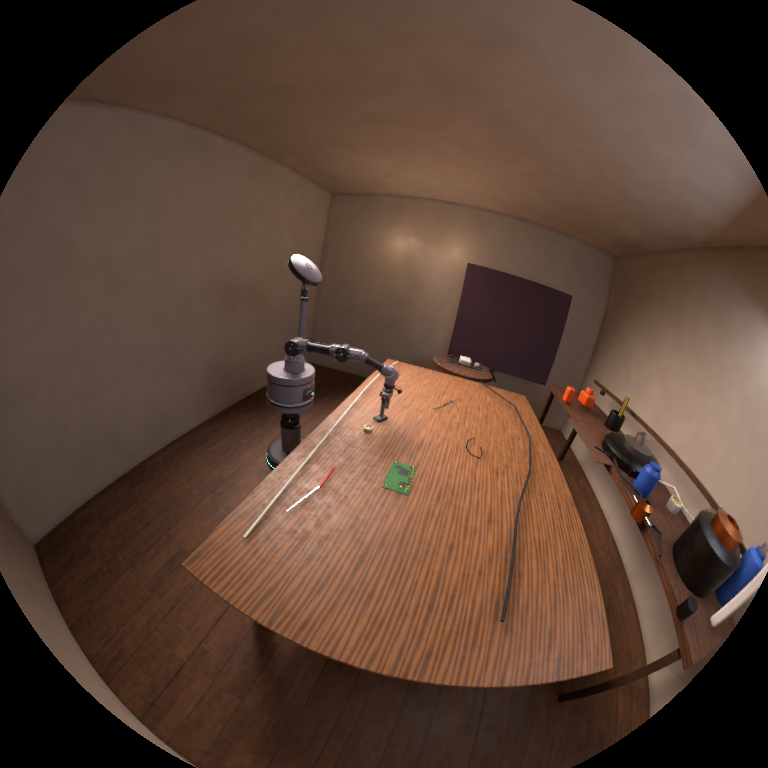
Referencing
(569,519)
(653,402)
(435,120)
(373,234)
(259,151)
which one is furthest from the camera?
(373,234)

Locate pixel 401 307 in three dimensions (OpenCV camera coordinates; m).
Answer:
(0.262, -1.146, 3.741)

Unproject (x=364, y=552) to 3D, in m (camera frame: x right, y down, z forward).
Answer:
(-0.072, 0.625, 0.813)

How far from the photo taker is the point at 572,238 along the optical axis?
8.543 feet

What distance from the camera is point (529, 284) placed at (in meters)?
2.95

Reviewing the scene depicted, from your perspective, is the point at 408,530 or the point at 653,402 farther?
the point at 653,402

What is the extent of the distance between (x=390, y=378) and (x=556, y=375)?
126.68 inches

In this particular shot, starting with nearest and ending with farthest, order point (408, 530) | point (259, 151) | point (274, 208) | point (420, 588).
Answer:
point (420, 588), point (408, 530), point (259, 151), point (274, 208)

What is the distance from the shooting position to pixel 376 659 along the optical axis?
0.44 m

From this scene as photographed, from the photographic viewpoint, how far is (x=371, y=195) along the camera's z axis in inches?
126.76

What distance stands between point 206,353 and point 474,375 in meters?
3.01

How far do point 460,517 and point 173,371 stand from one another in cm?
257.0

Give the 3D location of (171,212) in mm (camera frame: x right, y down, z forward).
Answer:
(-1748, -1411, 1259)

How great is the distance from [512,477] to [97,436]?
10.015ft

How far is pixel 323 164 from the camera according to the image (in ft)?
7.21

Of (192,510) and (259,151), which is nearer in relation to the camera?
(192,510)

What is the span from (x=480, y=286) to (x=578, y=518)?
3012 mm

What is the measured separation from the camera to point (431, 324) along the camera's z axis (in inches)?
145.80

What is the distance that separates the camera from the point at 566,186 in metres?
1.44

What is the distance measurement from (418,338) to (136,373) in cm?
357.5

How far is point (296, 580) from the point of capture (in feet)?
2.13

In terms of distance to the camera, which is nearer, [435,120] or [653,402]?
[435,120]

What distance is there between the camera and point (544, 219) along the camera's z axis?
2458mm
